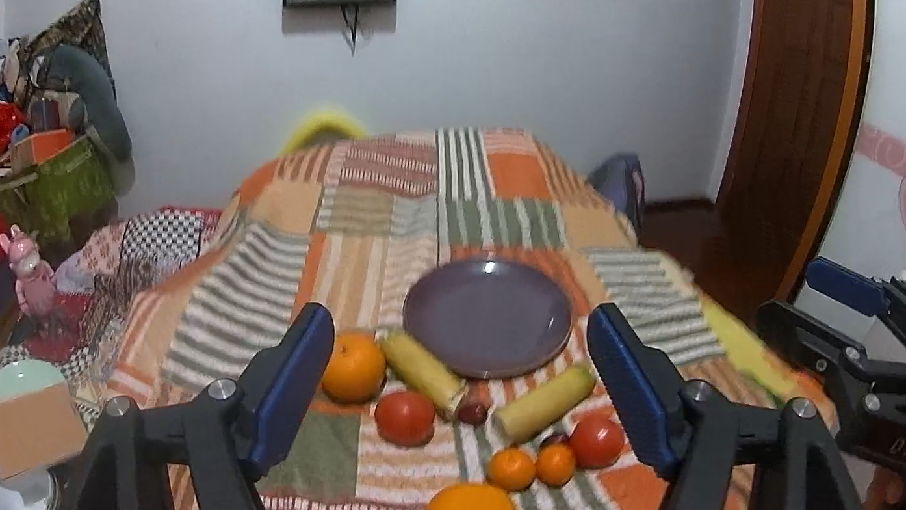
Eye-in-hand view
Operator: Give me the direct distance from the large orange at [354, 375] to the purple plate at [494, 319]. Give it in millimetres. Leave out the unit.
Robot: 182
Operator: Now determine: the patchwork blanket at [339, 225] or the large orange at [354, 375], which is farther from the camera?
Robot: patchwork blanket
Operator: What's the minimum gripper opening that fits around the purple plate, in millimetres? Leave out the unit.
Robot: 188
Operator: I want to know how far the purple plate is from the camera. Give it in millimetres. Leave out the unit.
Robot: 448
